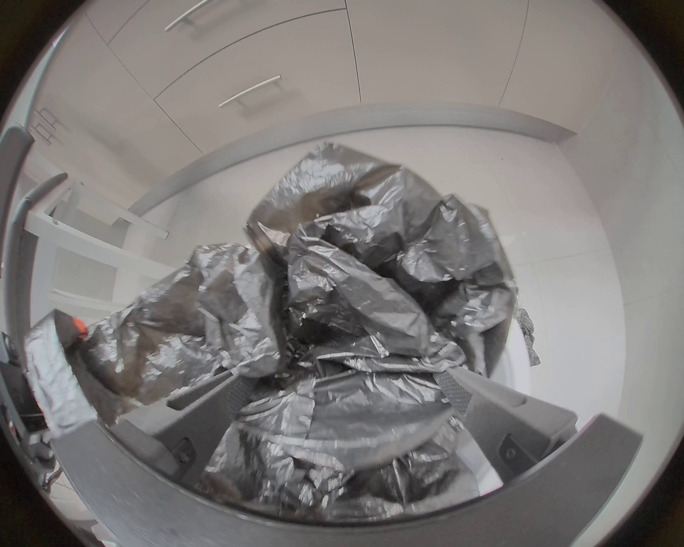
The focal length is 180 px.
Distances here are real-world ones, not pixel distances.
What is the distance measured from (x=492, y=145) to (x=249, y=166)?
75.8 cm

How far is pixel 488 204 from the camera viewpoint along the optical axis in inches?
13.44

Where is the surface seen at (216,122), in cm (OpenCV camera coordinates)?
(-31.0, -37.4, 32.0)

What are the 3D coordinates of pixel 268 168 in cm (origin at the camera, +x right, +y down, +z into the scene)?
(-21.5, -31.0, 47.9)

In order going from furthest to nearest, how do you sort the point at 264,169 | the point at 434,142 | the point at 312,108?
the point at 264,169
the point at 434,142
the point at 312,108

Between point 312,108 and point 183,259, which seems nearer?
point 312,108

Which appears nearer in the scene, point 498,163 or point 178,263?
point 498,163

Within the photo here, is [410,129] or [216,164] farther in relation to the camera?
[216,164]

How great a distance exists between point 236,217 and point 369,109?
1.519ft

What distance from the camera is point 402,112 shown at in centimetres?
39.7

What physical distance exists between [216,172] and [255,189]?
255 mm

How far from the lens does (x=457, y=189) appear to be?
36.3 centimetres

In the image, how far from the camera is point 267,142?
0.470 meters

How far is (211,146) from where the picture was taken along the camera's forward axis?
0.381 m

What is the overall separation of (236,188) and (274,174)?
0.134 m

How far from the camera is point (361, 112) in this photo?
39.9 centimetres

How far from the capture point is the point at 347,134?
464 millimetres

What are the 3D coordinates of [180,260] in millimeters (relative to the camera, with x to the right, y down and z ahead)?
(-501, -41, 458)

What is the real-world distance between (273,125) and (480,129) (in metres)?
0.620

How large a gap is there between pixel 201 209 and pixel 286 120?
0.386 meters

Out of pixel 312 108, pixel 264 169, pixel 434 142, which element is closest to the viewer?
pixel 312 108

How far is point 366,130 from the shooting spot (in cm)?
45.8

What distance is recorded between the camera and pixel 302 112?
1.137 ft
